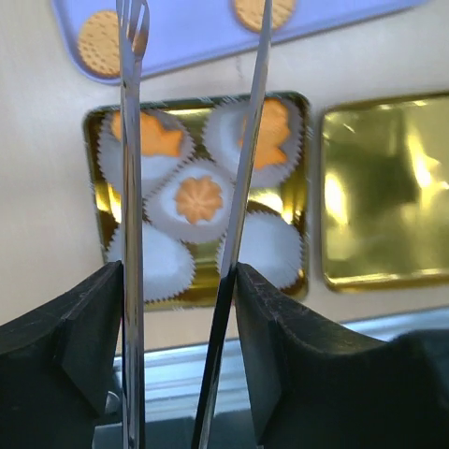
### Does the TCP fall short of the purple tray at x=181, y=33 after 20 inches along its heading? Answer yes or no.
no

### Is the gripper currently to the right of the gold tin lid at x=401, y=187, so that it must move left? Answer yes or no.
no

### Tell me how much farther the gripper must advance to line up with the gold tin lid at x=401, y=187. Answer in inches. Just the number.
6.1

